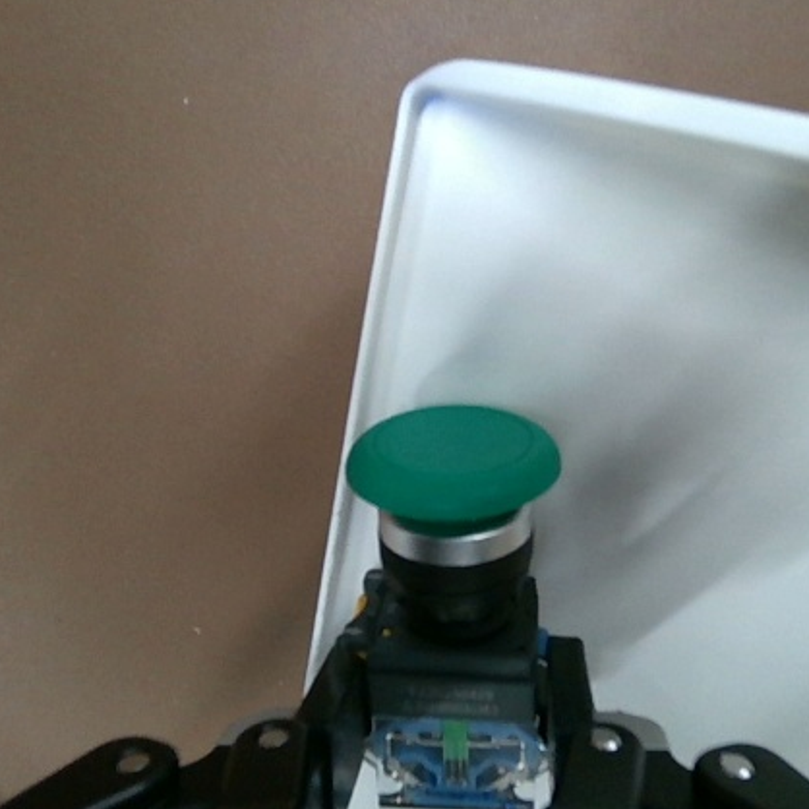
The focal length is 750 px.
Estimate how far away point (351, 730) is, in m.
0.139
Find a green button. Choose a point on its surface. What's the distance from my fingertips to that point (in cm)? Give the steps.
Where the fingertips would meet: pixel (462, 682), depth ≈ 16.4 cm
Green button: pixel (436, 465), depth ≈ 13.5 cm
Forward = object depth − fingertip depth = 13.5 − 16.4 = -2.9 cm
Right of the fingertips ≈ -0.3 cm
Down from the fingertips ≈ -5.0 cm
Distance = √(forward² + right² + down²) = √((-2.9)² + (-0.3)² + (-5.0)²) = 5.8 cm
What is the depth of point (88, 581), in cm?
26.8
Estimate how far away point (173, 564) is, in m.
0.264
